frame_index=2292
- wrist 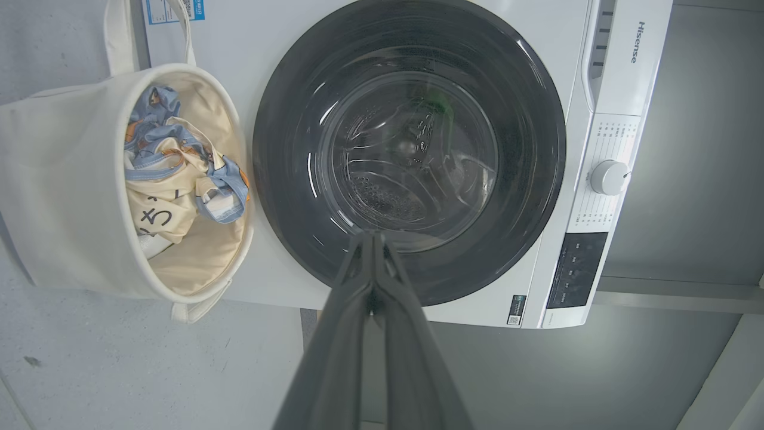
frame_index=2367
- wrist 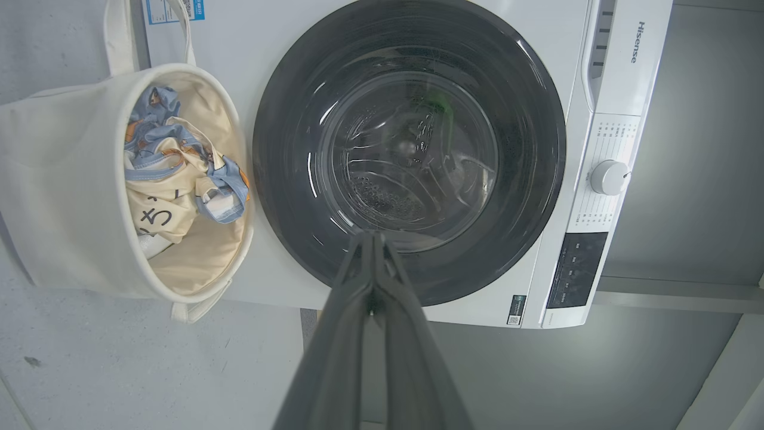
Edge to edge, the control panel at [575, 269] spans 2.8 inches.
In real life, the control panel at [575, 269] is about 13.3 inches long.
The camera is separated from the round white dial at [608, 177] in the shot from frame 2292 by 17.2 inches.
